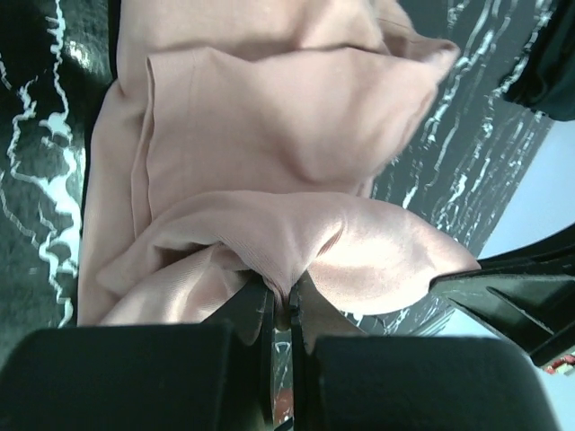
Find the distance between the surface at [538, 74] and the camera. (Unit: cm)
Approximately 40.1 centimeters
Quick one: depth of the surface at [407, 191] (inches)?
Approximately 14.7 inches
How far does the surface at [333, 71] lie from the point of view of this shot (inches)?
Approximately 8.2 inches
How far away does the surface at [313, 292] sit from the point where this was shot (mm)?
Approximately 102 millimeters
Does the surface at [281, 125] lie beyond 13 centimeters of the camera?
Yep
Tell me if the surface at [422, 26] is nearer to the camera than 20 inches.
Yep
